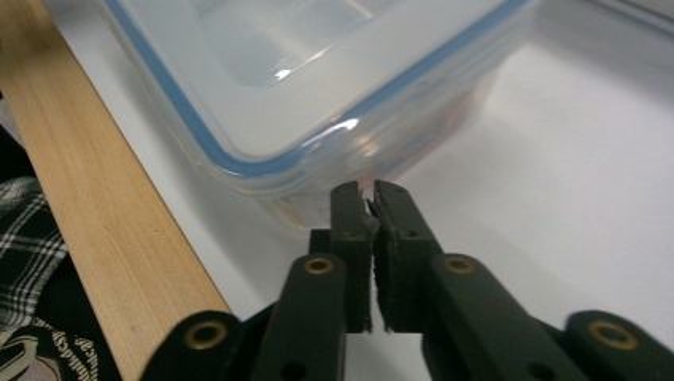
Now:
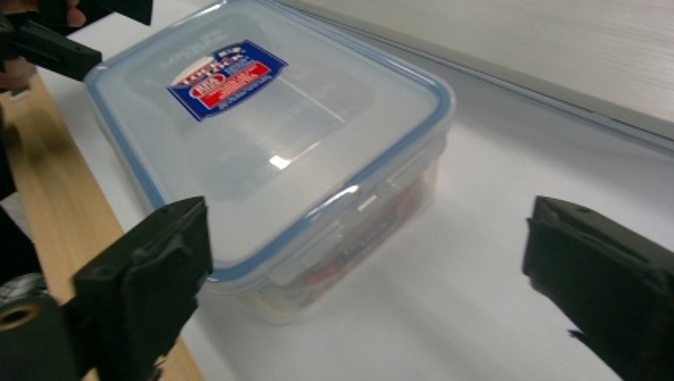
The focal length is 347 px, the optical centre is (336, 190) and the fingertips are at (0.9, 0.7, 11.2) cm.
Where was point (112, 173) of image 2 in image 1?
[109, 72]
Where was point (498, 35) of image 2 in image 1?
out of view
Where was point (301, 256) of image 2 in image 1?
[346, 156]
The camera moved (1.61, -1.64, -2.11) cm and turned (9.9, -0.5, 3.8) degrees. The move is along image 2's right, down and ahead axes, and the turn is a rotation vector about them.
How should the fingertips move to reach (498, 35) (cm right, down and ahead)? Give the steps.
Match in image 1: out of view, so can't triangulate
Depth by eye ≈ 23.9 cm
Right of the camera ≈ 11.3 cm
Down from the camera ≈ -10.8 cm
From the fingertips = (right, down, depth) − fingertips = (11.3, -10.8, 23.9) − (0.9, 0.7, 11.2) = (10.4, -11.5, 12.7) cm
Would closing now pinch that exact spot? no
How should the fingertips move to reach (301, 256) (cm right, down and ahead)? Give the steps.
Match in image 1: (346, 156)
Lens distortion: small
Corrected for the turn = (346, 156) rotated by (-9.9, 0.5, -3.8) degrees = (349, 215)
Disparity in x = 349 − 301 = 48 px
Pixels from centre = 349 − 336 = 13 px
Depth = (focal length × move right − pixels from centre × move ahead) / disparity = (347 × 1.61 − 13 × (-2.11)) / 48 = (558.67 − (-27.43)) / 48 = 586.1 / 48 = 12.2 cm
Right of the camera = (x − centre x) × depth / focal length = (301 − 336) × 12.2 / 347 = -1.2 cm
Down from the camera = (y − centre y) × depth / focal length = (256 − 190) × 12.2 / 347 = 2.3 cm
From the fingertips = (right, down, depth) − fingertips = (-1.2, 2.3, 12.2) − (0.9, 0.7, 11.2) = (-2.1, 1.6, 1.0) cm
Would closing now pinch that exact spot? no
